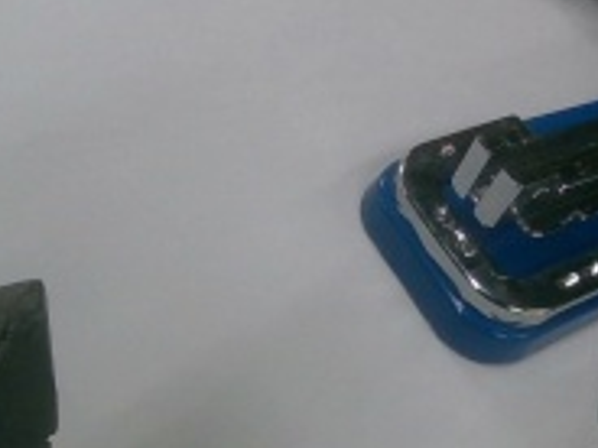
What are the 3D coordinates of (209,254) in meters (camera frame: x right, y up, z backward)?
(-0.022, -0.008, -0.169)

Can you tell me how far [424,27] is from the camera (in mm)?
239

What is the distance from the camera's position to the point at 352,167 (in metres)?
0.196

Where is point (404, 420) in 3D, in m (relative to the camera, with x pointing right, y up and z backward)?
(0.023, -0.043, -0.154)

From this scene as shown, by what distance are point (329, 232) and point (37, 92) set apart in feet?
0.287

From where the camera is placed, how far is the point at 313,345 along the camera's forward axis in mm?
160

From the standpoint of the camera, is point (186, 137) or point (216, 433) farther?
point (186, 137)

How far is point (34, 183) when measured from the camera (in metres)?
0.172

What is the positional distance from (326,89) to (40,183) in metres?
0.087

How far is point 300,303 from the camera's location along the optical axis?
0.166m

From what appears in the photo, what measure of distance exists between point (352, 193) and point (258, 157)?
0.027 metres

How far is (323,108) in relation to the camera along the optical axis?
0.680 feet

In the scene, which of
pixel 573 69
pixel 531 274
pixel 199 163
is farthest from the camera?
pixel 573 69

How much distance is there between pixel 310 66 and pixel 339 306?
0.273ft

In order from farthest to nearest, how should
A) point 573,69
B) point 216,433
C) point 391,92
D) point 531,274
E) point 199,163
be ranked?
point 573,69
point 391,92
point 199,163
point 531,274
point 216,433

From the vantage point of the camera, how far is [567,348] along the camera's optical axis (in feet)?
0.571

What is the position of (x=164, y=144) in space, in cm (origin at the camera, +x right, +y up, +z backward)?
(-3.6, 2.1, -18.7)

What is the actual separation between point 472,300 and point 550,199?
2.8 cm

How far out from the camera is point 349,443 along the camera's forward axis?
0.148m

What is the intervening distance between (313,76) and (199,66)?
34mm

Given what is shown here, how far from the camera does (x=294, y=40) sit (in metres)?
0.223

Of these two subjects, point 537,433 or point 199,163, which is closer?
point 537,433

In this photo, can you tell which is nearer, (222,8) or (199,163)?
(199,163)
